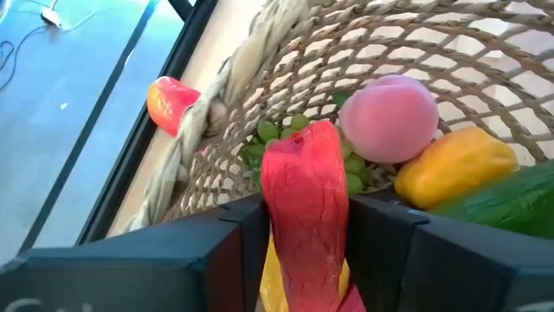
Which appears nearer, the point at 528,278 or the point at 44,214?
the point at 528,278

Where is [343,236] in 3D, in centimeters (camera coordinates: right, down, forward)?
(2.3, 2.8, 10.0)

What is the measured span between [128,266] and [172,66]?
411 millimetres

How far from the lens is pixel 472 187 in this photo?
7.38 inches

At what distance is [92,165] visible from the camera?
1.363m

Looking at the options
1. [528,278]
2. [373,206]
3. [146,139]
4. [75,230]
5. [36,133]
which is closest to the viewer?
[528,278]

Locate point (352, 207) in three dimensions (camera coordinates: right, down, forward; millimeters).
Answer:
(25, 17, 97)

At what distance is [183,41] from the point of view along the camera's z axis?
0.409 meters

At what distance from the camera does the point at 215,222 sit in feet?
0.215

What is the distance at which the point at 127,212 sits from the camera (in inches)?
13.88

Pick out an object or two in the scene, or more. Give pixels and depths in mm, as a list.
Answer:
- yellow pepper (454, 165): 193 mm
- red pepper (303, 191): 94 mm

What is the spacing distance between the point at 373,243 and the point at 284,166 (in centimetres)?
3.7

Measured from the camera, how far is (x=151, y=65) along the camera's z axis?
1.510m

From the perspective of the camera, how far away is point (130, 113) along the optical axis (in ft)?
4.658

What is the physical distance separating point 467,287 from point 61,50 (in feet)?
7.529

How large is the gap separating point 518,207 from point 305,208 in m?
0.139

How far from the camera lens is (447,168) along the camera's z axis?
19.5 cm

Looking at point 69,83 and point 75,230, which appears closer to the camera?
point 75,230
